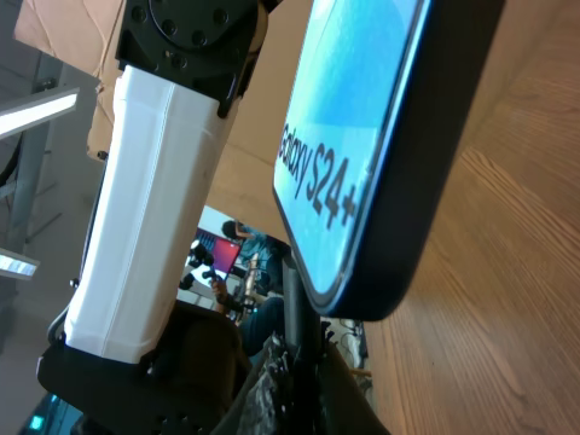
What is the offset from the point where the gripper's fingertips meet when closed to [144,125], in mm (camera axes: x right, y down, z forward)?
(-81, -83, 115)

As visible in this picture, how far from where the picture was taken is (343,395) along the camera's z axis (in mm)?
64

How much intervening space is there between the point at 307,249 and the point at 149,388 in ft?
0.807

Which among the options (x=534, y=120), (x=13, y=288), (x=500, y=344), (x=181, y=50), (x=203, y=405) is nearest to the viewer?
(x=181, y=50)

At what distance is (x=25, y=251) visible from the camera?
4.301 metres

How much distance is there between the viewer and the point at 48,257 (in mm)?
4438

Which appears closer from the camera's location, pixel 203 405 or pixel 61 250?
pixel 203 405

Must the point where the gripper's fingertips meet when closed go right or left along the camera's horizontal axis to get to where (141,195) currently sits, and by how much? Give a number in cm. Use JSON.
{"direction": "left", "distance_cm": 8.7}

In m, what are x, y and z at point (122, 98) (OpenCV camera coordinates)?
(-0.086, -0.061, 0.206)

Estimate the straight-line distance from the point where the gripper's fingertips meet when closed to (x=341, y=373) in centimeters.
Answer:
2.4

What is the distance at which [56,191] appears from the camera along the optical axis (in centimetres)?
425.3

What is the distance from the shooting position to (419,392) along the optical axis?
1.842 ft

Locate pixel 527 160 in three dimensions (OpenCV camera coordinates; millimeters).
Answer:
(352, -85, 558)

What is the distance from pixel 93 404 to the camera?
0.257m

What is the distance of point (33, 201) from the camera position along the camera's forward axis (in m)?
4.100

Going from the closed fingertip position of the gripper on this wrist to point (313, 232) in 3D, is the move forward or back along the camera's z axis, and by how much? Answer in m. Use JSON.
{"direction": "back", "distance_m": 0.039}

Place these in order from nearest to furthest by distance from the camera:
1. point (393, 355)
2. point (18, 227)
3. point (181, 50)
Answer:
point (181, 50), point (393, 355), point (18, 227)

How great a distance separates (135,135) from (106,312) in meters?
0.113

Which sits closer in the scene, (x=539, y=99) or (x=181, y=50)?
(x=181, y=50)

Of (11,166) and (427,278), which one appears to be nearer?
(427,278)

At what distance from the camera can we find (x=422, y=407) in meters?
0.542

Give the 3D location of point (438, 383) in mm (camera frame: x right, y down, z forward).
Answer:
(207, 231, 533)

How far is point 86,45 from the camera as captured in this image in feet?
2.287

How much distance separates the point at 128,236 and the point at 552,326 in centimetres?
42.6

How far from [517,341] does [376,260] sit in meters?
0.493

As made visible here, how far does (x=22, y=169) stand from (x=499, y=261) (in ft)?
14.357

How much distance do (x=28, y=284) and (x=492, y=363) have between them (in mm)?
5145
